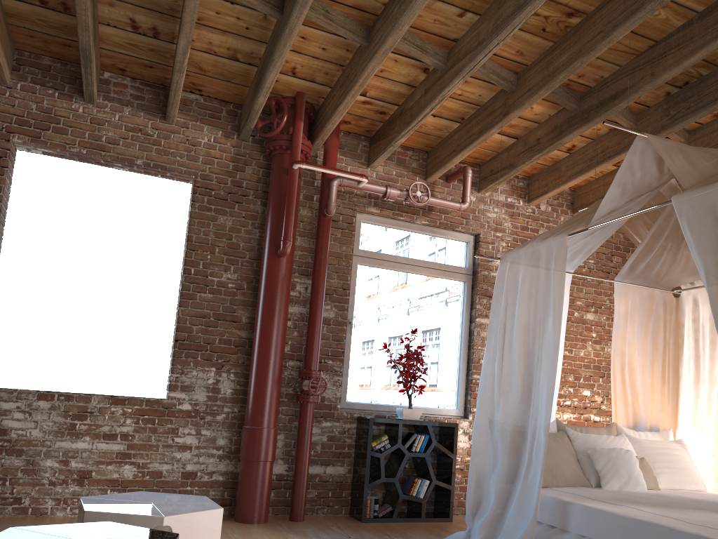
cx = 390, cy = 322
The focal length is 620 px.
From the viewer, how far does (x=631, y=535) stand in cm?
317

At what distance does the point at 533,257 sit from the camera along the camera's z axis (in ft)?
13.6

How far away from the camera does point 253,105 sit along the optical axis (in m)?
4.67

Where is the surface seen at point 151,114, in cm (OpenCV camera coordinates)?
(-191, -166, 494)

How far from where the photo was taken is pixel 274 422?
4.83 m

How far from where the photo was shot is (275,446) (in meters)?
4.83

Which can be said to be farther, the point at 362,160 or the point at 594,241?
the point at 362,160

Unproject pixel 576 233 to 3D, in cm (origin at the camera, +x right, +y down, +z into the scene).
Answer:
(115, -55, 381)

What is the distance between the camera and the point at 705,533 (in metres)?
2.88

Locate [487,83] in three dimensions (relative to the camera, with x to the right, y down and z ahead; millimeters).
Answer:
(737, -1824, 4707)

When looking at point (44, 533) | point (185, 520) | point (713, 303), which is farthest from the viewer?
point (713, 303)

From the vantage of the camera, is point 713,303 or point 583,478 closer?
point 713,303

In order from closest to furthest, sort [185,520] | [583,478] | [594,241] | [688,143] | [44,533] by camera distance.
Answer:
1. [44,533]
2. [185,520]
3. [583,478]
4. [594,241]
5. [688,143]

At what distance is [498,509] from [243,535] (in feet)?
5.78

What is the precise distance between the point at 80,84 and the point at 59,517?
3.24 metres

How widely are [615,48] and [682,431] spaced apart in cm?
308

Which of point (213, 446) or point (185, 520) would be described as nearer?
point (185, 520)

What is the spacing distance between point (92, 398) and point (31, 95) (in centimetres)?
231

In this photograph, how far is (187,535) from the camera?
2.45 meters

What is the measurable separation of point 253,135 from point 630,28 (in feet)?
10.0

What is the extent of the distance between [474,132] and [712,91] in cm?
174

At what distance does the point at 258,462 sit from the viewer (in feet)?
15.5

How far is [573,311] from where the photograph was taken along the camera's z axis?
6.45m
